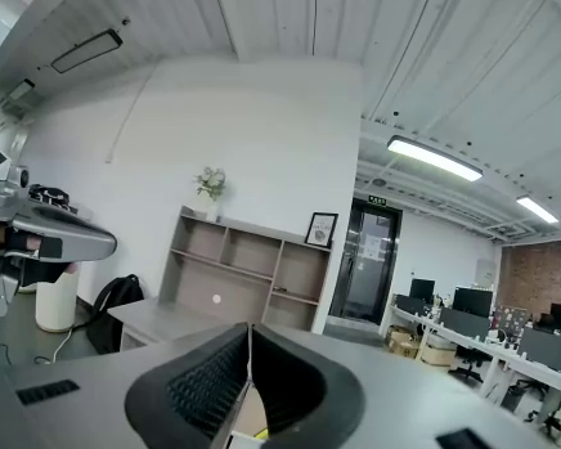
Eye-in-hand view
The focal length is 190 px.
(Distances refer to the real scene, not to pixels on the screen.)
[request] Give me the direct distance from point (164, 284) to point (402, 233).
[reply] 13.9 feet
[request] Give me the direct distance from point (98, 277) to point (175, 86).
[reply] 5.9 feet
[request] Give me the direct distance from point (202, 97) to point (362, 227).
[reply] 11.7 feet
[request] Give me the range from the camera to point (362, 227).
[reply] 12.7 feet
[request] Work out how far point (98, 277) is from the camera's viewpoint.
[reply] 3.7 feet
